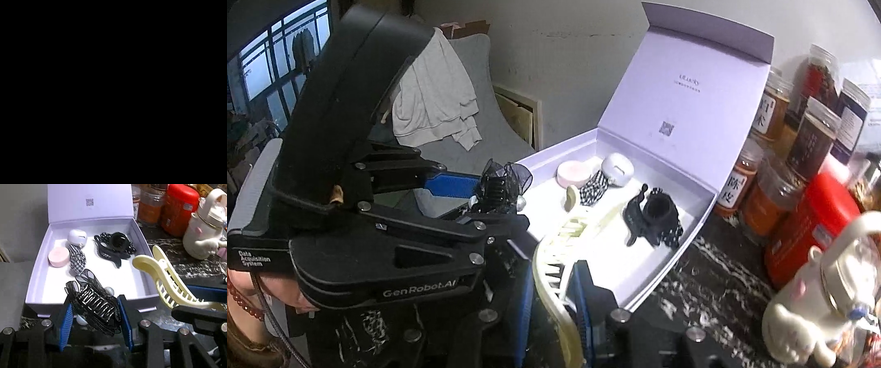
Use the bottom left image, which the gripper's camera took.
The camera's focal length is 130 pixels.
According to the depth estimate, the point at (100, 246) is 305 mm from the camera.
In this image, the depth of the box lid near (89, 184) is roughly 273 mm.
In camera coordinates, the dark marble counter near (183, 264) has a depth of 312 mm.
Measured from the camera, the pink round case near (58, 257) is 274 mm away.
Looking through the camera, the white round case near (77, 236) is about 288 mm away.
